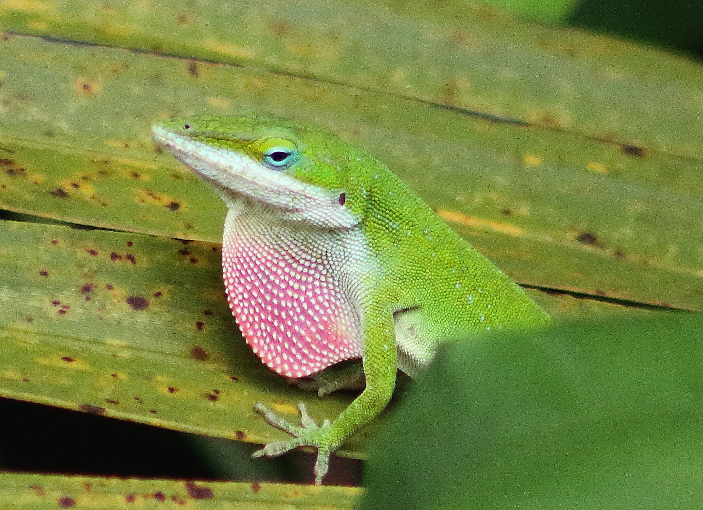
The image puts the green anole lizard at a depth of 9.4 centimeters.
